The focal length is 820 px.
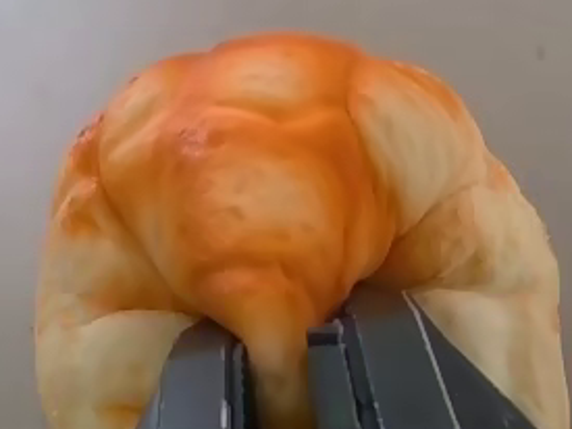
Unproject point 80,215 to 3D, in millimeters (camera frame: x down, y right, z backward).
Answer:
(0, -25, -99)

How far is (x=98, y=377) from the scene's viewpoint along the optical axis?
93 mm

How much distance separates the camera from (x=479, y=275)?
101mm

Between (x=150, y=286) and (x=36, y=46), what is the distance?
11.8 cm

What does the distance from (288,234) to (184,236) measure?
0.43 inches

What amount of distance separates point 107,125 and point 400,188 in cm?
3.8

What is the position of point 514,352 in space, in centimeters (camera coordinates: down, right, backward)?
(1.6, 2.7, -9.8)

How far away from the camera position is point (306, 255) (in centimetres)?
8.4

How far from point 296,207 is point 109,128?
31 mm

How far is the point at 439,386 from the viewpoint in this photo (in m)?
0.071

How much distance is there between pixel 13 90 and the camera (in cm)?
18.4

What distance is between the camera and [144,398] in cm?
8.9

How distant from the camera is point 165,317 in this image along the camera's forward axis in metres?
0.090

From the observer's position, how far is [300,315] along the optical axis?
0.082m

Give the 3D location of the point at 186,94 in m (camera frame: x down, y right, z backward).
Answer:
(-0.014, -0.012, -0.098)

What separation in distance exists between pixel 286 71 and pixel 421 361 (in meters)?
0.040

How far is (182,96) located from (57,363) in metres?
0.036

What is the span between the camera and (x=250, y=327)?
80 millimetres
